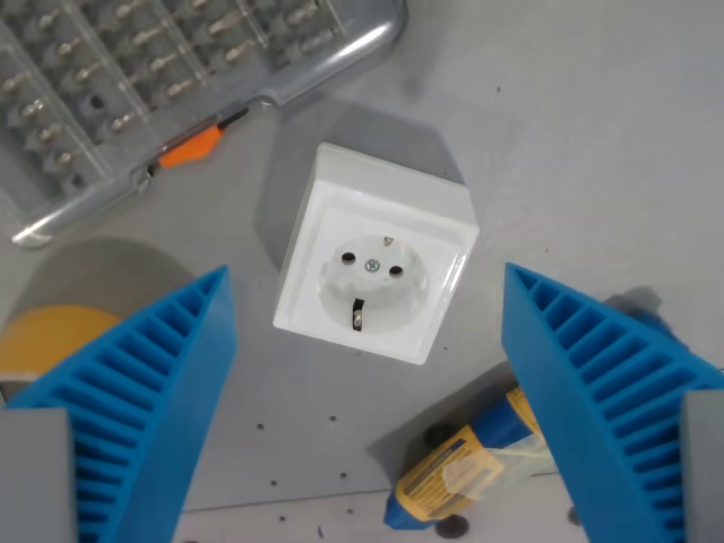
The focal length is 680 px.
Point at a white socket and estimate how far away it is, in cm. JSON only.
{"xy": [386, 234], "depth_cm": 23.8}
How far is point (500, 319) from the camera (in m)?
0.310
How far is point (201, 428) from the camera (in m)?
0.128
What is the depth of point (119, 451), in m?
0.097
